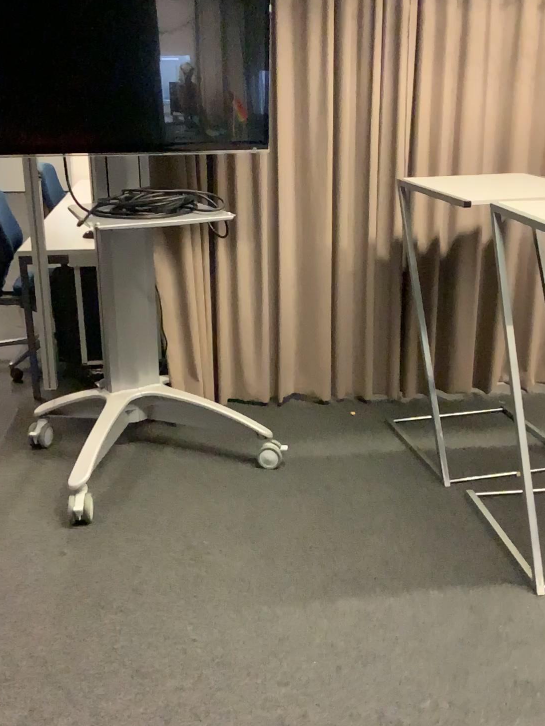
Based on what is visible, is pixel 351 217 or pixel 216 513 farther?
pixel 351 217

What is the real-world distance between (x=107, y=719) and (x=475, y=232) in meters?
2.52

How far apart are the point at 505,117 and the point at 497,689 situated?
7.82 feet

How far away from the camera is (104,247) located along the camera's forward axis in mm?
3220

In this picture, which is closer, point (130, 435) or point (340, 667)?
point (340, 667)

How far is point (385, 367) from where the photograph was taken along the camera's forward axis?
384 centimetres

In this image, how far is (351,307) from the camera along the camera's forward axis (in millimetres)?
3711

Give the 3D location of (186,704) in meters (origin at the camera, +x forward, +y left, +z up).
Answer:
(2.03, 0.21, -0.84)

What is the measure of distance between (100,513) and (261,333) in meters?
1.19

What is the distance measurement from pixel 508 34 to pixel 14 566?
283cm

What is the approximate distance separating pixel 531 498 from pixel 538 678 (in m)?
0.60

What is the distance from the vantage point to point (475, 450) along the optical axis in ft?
10.9

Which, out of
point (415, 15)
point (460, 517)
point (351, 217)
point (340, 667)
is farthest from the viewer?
point (351, 217)

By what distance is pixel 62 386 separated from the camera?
3.92 meters

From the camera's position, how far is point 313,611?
237 cm

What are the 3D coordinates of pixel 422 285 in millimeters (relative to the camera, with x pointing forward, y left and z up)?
(3627, -688, 356)

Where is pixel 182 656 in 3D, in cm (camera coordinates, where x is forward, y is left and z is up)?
(220, 24, -78)

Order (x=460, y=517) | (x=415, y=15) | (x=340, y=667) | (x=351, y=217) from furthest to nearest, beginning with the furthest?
(x=351, y=217)
(x=415, y=15)
(x=460, y=517)
(x=340, y=667)

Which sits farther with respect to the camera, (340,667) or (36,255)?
(36,255)

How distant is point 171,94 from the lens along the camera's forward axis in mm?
2872

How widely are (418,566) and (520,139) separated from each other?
1.98m

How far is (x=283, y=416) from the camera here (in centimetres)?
366

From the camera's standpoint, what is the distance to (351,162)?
3473mm
